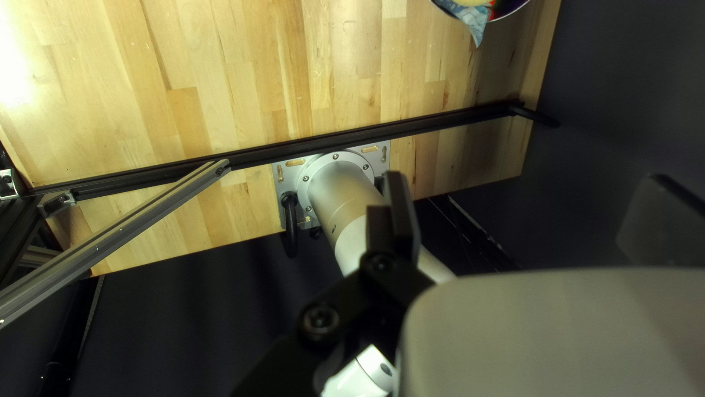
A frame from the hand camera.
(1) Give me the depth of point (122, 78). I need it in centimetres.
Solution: 44.8 centimeters
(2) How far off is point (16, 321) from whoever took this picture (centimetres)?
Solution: 73.4 centimeters
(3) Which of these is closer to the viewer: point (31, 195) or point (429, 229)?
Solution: point (31, 195)
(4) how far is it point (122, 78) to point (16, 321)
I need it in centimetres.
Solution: 59.6 centimeters
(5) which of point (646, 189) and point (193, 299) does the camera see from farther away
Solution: point (193, 299)
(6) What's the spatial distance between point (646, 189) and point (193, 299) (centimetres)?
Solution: 81.7 centimeters
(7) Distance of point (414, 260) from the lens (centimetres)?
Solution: 11.5 centimeters
